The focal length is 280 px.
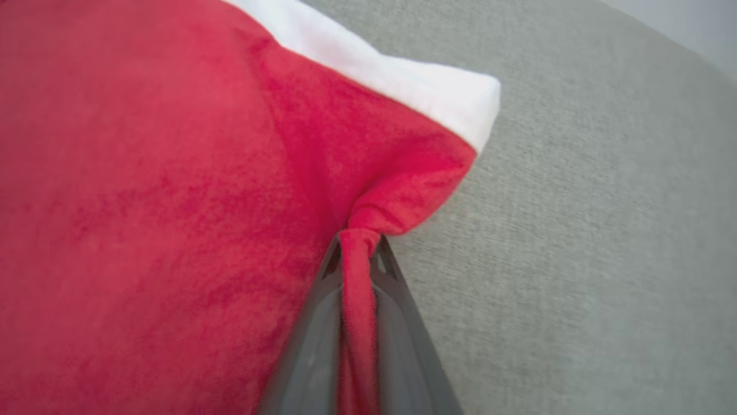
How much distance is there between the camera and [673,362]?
0.100m
